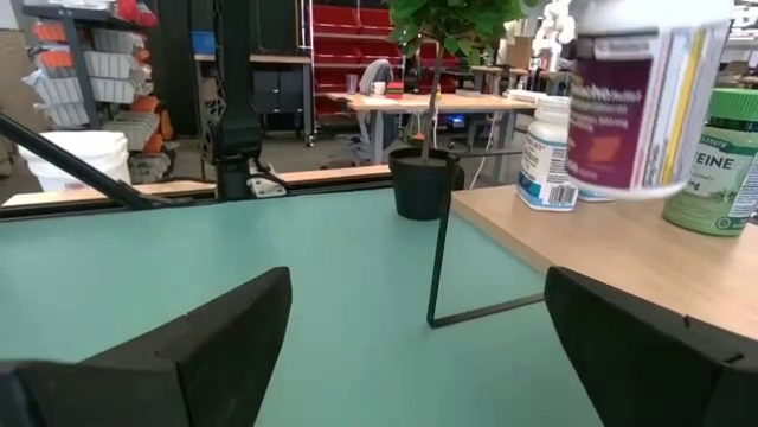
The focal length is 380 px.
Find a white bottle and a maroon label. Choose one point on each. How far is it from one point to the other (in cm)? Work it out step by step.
White bottle: pixel (546, 187), depth: about 28.8 cm
Maroon label: pixel (609, 88), depth: about 19.1 cm
Difference across the image: about 4.4 cm
Depth difference = 28.8 - 19.1 = 9.7 cm
Straight-line distance = sqrt(difference across the image^2 + depth difference^2) = sqrt(4.4^2 + 9.7^2) = 10.7 cm
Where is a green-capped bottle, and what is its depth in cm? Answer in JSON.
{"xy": [712, 208], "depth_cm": 26.0}
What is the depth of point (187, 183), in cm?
69.5
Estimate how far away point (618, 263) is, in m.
0.22
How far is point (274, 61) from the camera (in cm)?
352.9
